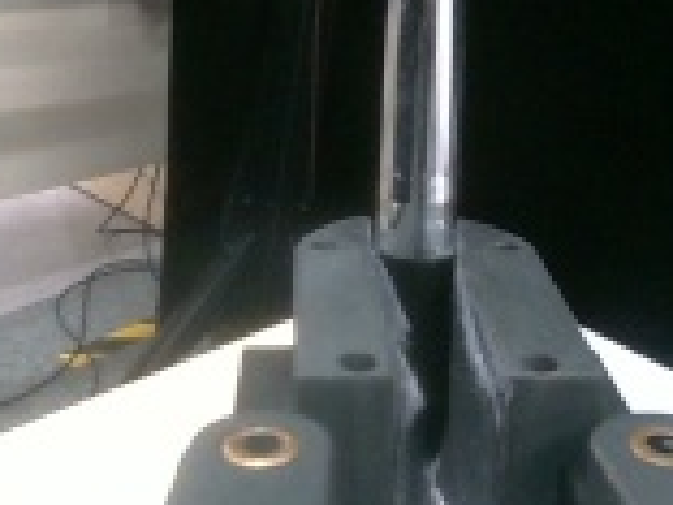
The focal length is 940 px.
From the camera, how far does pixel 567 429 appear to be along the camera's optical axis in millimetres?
75

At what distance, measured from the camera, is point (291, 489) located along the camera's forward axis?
64mm

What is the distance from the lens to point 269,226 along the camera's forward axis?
5.050 ft

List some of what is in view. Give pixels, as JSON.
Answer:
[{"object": "pen", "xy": [424, 28]}]

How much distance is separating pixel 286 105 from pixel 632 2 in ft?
1.724

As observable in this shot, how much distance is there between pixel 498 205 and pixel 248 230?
0.414 meters

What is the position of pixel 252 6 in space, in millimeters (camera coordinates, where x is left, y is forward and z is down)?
(123, 1351, -357)

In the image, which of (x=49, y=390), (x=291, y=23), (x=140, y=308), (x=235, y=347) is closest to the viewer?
(x=235, y=347)

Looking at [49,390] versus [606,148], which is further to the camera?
[49,390]

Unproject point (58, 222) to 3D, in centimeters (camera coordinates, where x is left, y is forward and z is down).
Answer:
(60.7, 202.5, -6.6)

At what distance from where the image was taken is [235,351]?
1.763 ft

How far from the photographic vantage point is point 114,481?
1.393 feet

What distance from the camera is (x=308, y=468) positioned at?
0.067 m

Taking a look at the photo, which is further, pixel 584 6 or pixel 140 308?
pixel 140 308

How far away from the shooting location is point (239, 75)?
139.6 centimetres

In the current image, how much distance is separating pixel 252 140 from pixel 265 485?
1431 mm

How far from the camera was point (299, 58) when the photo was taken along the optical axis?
4.636 feet

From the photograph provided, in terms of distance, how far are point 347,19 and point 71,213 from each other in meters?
0.937
